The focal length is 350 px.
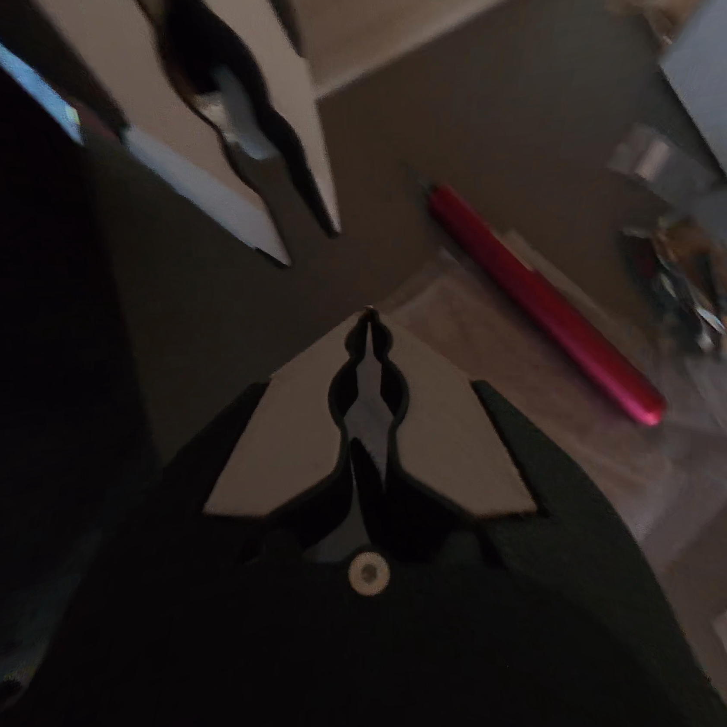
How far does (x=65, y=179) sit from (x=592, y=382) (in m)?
0.330

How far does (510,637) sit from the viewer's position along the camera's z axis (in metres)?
0.046

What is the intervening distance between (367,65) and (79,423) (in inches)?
11.04

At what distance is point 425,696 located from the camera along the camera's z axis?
0.042 metres

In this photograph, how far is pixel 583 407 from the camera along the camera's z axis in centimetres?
18.5

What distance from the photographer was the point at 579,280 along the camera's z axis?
0.201 m

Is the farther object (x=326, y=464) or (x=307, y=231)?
(x=307, y=231)

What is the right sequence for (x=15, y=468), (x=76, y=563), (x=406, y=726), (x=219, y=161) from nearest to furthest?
(x=406, y=726) < (x=219, y=161) < (x=15, y=468) < (x=76, y=563)

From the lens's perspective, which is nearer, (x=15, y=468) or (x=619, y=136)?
(x=15, y=468)

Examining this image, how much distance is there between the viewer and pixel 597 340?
0.176 meters

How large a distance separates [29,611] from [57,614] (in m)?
0.015

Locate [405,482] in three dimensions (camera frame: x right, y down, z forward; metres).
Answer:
(0.008, 0.023, 0.070)

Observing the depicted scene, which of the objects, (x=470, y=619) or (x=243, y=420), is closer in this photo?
(x=470, y=619)

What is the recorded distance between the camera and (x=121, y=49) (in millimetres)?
100

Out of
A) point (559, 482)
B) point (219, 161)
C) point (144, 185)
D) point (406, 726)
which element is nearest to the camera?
point (406, 726)

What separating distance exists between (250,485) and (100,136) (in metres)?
0.273

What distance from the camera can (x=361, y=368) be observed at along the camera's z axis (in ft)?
0.625

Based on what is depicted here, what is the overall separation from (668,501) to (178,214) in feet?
1.032

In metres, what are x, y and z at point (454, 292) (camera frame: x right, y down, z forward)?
(0.053, -0.041, 0.199)

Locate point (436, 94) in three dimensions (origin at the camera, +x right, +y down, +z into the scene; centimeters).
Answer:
(5.0, -18.3, 22.8)

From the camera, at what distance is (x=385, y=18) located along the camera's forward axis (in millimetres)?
240

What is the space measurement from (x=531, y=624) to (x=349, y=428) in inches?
5.51

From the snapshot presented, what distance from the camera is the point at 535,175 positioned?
21.6 centimetres
